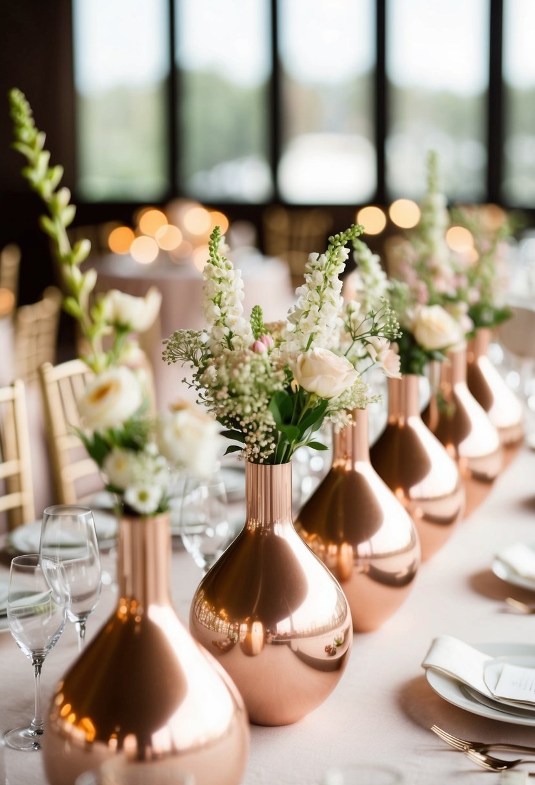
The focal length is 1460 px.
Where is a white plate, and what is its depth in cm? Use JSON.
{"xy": [33, 534], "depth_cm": 199.0}
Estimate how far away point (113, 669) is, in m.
1.254
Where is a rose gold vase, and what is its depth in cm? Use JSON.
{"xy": [275, 609], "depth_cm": 141.5}
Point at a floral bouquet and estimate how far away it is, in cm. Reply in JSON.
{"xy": [113, 363], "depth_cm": 122.1}
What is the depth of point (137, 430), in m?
1.211
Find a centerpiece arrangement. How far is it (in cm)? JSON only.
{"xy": [266, 425], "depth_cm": 138.0}
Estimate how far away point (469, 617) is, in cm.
171.5
